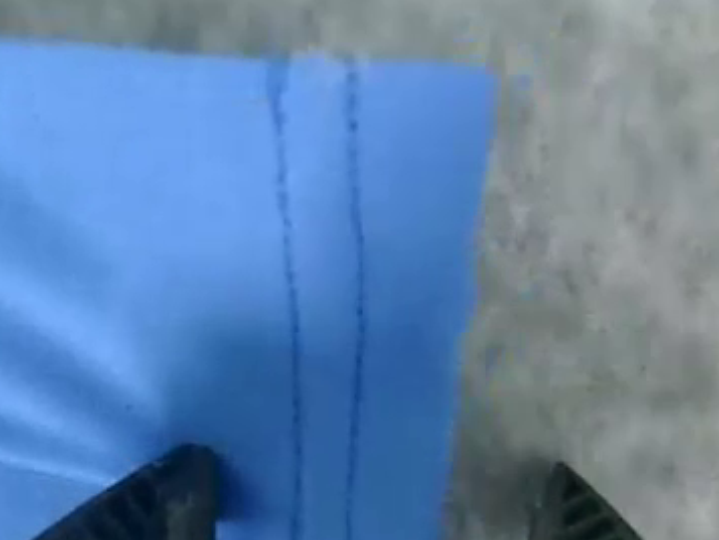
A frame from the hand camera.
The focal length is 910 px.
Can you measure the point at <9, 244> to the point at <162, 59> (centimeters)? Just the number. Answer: 2.9
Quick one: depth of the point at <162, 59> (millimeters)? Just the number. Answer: 103
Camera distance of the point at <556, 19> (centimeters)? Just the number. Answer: 10.8
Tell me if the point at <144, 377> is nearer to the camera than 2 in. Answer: No
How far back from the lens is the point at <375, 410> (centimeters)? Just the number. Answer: 11.4
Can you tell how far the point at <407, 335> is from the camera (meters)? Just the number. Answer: 0.113
